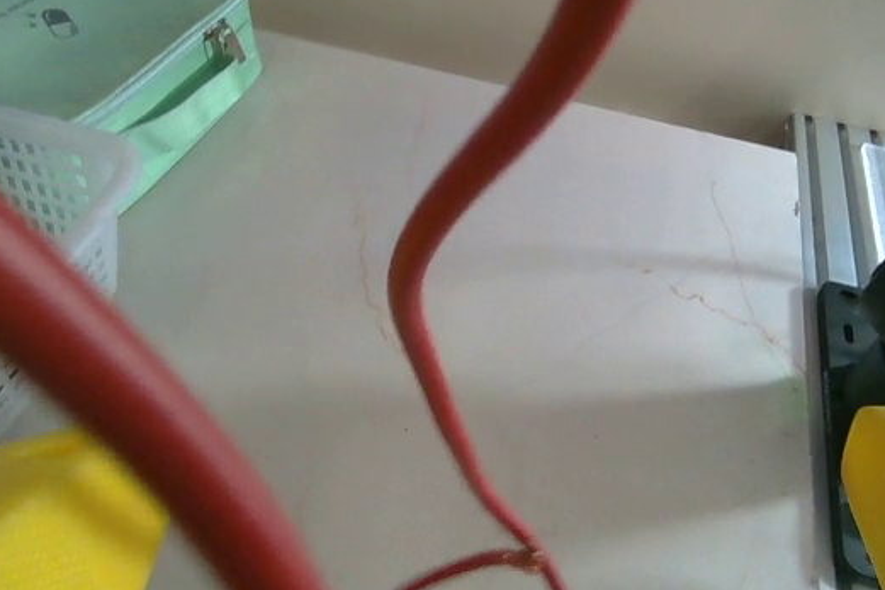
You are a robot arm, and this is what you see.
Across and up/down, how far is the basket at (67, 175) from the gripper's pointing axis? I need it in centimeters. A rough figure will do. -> Left by 26 cm, then down by 9 cm.
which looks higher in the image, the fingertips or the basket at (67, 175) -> The basket at (67, 175).
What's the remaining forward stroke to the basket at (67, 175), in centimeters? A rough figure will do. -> 29 cm.
